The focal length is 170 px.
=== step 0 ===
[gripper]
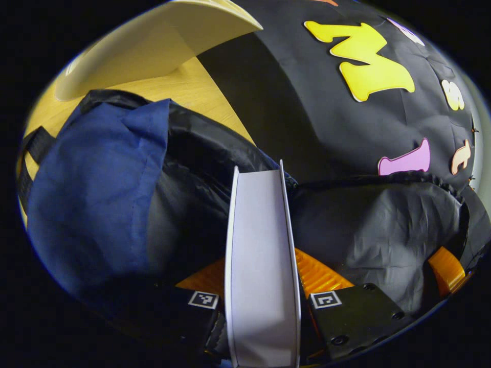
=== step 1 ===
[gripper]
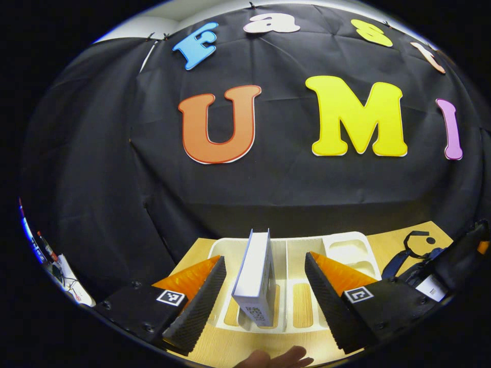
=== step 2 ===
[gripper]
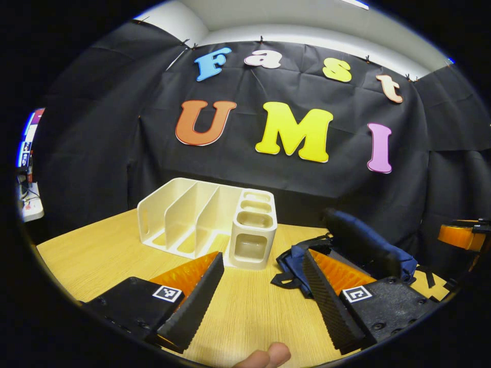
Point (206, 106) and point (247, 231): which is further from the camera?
Given point (206, 106) and point (247, 231), the farther one from the lens is point (206, 106).

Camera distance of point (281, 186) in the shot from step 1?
Seen from the camera, point (281, 186) in the shot from step 1 lies at a depth of 49.4 cm.

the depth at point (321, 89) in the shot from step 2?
The distance between the lens and point (321, 89) in the shot from step 2 is 64.0 cm.

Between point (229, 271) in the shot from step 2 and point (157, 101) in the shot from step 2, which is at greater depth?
Between point (229, 271) in the shot from step 2 and point (157, 101) in the shot from step 2, the more distant from the lens is point (157, 101) in the shot from step 2.

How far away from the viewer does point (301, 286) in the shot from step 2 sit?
Measured from the camera, point (301, 286) in the shot from step 2 is 26.0 cm away.

